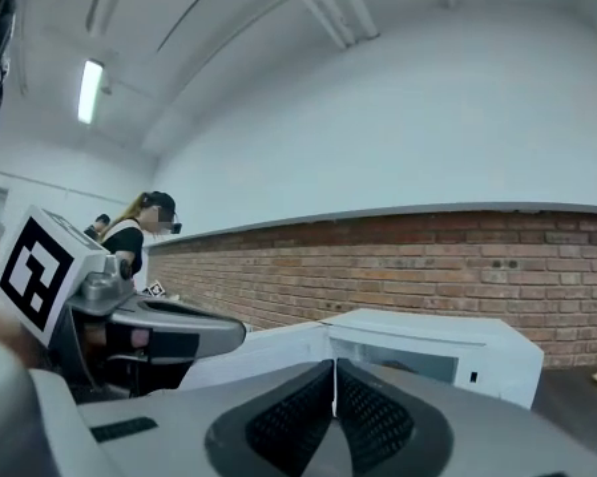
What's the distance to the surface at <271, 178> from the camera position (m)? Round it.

That's 1.2 m.

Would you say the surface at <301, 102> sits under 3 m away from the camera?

Yes

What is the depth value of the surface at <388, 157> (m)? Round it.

Estimated at 0.8 m.

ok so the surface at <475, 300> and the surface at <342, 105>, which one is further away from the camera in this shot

The farther one is the surface at <342, 105>.

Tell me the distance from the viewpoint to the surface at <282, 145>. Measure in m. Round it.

Roughly 1.3 m.

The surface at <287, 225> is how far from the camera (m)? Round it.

Somewhere near 1.3 m.

